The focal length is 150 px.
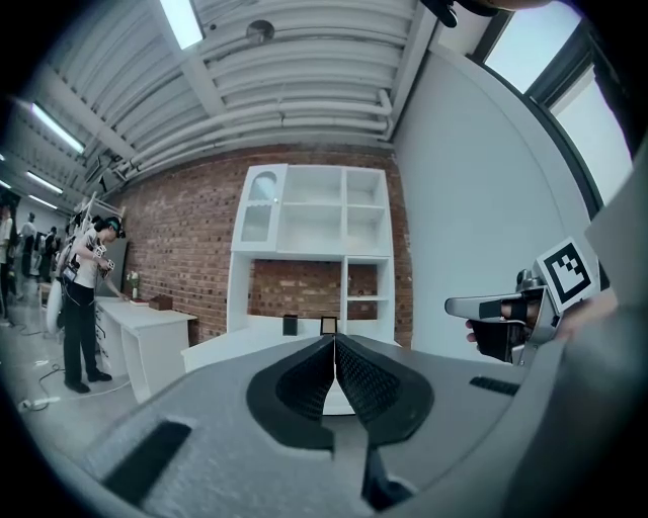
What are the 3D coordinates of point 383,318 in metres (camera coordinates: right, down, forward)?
(0.348, 0.379, 0.905)

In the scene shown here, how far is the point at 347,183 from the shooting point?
111.3cm

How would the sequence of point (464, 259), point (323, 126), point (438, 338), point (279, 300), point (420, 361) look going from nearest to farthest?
point (420, 361)
point (464, 259)
point (438, 338)
point (279, 300)
point (323, 126)

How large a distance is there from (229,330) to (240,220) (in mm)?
680

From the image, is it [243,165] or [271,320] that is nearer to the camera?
[271,320]

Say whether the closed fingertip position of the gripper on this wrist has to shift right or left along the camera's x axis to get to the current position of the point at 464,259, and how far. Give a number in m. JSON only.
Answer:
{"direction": "right", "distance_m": 0.718}

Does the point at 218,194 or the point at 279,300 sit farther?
the point at 218,194

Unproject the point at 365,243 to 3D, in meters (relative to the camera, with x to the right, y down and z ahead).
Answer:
(0.275, -0.115, 1.124)

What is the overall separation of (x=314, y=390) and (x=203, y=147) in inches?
87.65

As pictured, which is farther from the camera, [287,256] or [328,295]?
[328,295]

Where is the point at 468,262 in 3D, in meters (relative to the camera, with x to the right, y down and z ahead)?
(0.727, 0.021, 0.632)

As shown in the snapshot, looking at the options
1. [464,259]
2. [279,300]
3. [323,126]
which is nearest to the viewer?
[464,259]

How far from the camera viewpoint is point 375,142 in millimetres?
1396

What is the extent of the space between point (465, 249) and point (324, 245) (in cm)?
88.6

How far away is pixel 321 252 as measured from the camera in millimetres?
861

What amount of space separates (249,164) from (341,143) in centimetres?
98.5

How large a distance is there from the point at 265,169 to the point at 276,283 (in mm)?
839

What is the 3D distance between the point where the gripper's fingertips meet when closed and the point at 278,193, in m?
0.977

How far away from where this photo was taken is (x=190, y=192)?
1.256 m

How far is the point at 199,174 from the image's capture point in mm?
1300

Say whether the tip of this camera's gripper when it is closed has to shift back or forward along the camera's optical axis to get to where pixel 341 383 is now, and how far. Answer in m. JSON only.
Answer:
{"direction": "back", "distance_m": 0.018}

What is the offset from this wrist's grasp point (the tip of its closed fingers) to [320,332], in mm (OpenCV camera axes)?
(-57, 409, 791)

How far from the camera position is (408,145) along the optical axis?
1117 millimetres

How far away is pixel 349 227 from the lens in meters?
1.143

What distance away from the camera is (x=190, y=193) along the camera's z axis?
4.116 ft

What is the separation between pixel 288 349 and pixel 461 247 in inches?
38.11

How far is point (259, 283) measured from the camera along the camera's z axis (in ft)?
3.647
